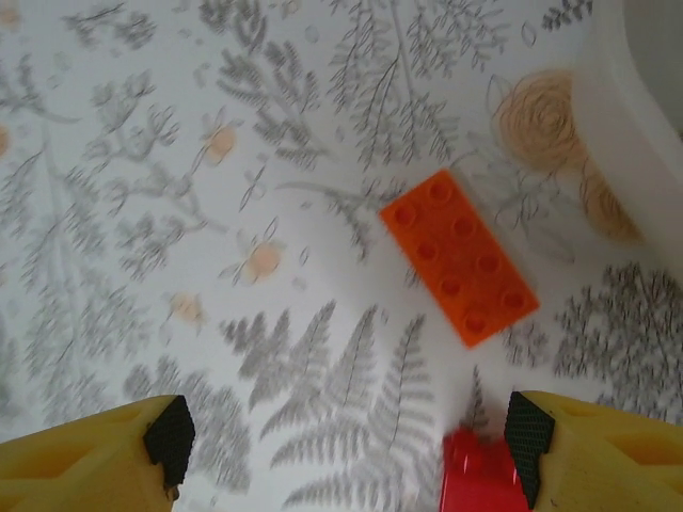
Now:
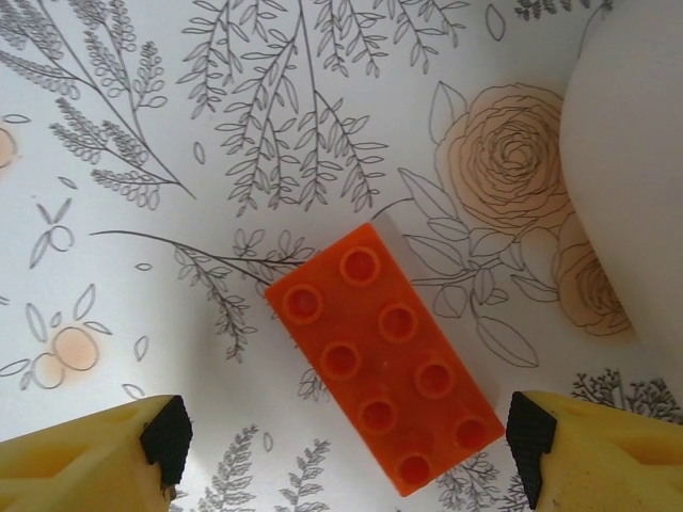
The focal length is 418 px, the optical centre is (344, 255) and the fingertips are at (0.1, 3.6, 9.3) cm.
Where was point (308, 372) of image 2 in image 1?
[410, 269]
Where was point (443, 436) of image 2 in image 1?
[495, 303]
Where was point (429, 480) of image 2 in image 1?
[487, 335]
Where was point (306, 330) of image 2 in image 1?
[405, 235]
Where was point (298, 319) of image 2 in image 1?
[402, 227]
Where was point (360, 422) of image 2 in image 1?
[439, 292]
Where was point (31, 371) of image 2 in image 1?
[238, 274]
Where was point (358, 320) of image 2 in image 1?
[438, 226]
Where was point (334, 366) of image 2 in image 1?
[424, 256]
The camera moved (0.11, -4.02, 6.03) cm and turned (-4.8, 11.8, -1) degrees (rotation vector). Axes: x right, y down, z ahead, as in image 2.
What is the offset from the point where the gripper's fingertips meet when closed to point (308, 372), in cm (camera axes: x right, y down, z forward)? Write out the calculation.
In image 1: (410, 269)
Lens distortion: small
With the camera's turn undone = (410, 269) rotated by (4.8, -11.8, 1) degrees = (323, 234)
Disparity in y = 234 - 372 = -138 px
Pixels from centre = 234 - 255 = -21 px
Depth = (focal length · move down - pixels from centre · move ahead) / disparity = (418 · (-4.02) - (-21) · 6.03) / (-138) = (-1680.36 - (-126.63)) / (-138) = -1553.73 / (-138) = 11.3 cm
Right of the camera = (x - centre x) · depth / focal length = (308 - 344) · 11.3 / 418 = -1.0 cm
Down from the camera = (y - centre y) · depth / focal length = (372 - 255) · 11.3 / 418 = 3.2 cm
Offset = (right, down, depth) - fingertips = (-1.0, 3.2, 11.3) - (0.1, 3.6, 9.3) = (-1.1, -0.4, 2.0) cm
Between the fingers? no
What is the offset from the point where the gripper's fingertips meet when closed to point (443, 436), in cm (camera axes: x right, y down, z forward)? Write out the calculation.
In image 1: (495, 303)
Lens distortion: small
With the camera's turn undone = (495, 303) rotated by (4.8, -11.8, 1) degrees = (402, 268)
Disparity in y = 268 - 436 = -168 px
Pixels from centre = 268 - 255 = 13 px
Depth = (focal length · move down - pixels from centre · move ahead) / disparity = (418 · (-4.02) - 13 · 6.03) / (-168) = (-1680.36 - 78.39) / (-168) = -1758.75 / (-168) = 10.5 cm
Right of the camera = (x - centre x) · depth / focal length = (443 - 344) · 10.5 / 418 = 2.5 cm
Down from the camera = (y - centre y) · depth / focal length = (436 - 255) · 10.5 / 418 = 4.5 cm
Offset = (right, down, depth) - fingertips = (2.5, 4.5, 10.5) - (0.1, 3.6, 9.3) = (2.4, 0.9, 1.2) cm
Between the fingers? maybe
